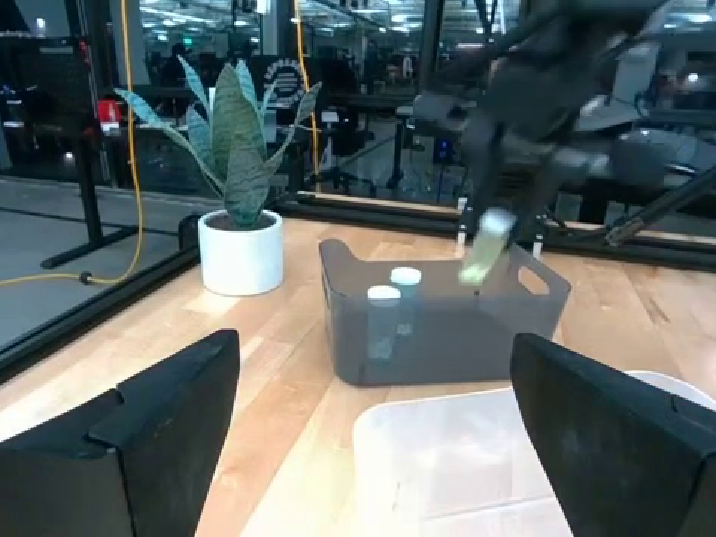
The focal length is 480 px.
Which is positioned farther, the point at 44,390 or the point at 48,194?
the point at 48,194

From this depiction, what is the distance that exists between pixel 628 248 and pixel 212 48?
10.613 feet

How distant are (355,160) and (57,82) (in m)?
1.625

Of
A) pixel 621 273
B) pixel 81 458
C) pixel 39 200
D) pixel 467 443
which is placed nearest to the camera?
pixel 81 458

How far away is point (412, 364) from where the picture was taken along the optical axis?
38.6 centimetres

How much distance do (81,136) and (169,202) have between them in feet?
3.877

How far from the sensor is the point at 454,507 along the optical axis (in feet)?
0.933

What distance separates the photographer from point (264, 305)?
20.50 inches

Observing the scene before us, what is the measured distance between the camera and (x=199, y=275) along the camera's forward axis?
58.8 cm

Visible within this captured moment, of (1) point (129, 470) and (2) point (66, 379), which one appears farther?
(2) point (66, 379)

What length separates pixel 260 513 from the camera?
27.3 cm

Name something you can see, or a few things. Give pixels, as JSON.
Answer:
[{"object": "bottle", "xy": [491, 245]}]

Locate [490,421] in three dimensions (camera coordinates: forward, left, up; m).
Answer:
(0.277, -0.075, -0.087)

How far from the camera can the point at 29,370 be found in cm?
38.9

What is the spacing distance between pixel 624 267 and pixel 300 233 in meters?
0.462

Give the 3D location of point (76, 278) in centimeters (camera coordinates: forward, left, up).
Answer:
(231.3, 139.3, -4.8)

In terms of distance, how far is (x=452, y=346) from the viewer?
15.11 inches

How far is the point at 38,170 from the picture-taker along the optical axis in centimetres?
361.4
